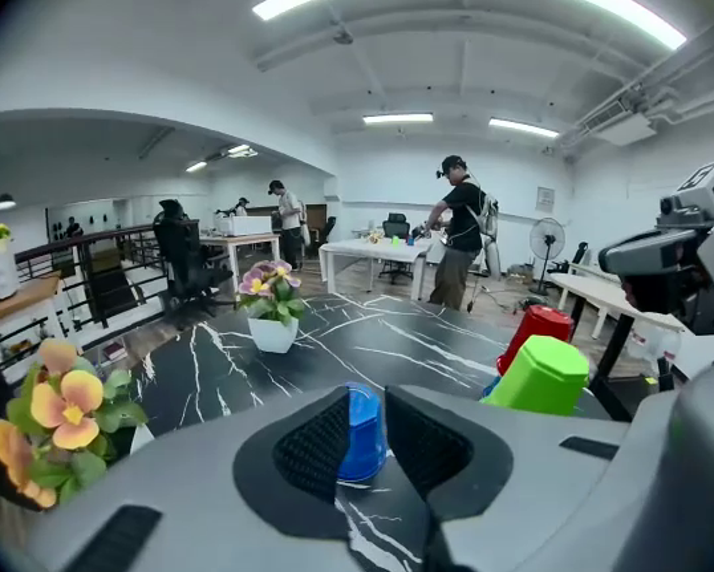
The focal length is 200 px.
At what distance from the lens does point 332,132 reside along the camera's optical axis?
3.913 meters

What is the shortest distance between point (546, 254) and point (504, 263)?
3.225ft

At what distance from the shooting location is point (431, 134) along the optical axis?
3532mm

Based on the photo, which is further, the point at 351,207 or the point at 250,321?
the point at 351,207

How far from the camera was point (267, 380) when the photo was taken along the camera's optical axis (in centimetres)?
26.6

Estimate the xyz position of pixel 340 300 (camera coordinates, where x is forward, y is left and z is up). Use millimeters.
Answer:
(566, 47, -41)

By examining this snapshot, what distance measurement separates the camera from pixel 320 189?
15.031 feet

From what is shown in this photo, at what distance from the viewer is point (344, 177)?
4479 millimetres

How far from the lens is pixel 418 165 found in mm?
3828

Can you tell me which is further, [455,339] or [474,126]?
[474,126]

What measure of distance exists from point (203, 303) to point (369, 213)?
380.4 centimetres

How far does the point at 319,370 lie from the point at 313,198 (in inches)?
198.96

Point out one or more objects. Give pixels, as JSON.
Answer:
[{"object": "office", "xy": [398, 239]}]

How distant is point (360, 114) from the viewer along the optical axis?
3.288 m

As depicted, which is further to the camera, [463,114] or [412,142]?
[412,142]

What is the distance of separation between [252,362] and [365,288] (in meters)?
2.618

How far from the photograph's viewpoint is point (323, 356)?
1.082 feet

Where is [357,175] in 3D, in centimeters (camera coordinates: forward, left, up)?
(435.9, 0.4, 257.2)
